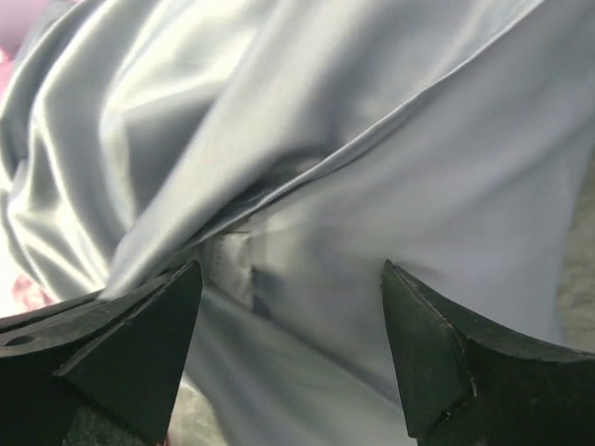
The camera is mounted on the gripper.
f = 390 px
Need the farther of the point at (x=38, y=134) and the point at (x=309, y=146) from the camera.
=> The point at (x=38, y=134)
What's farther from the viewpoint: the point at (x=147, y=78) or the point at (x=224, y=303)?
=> The point at (x=147, y=78)
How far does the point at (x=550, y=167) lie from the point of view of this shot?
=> 16.0 centimeters
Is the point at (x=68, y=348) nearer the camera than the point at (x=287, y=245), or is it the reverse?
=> The point at (x=68, y=348)
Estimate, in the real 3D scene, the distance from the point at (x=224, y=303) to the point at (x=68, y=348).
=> 9.1 centimeters
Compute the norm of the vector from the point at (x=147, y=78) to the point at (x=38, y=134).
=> 7.5 centimeters
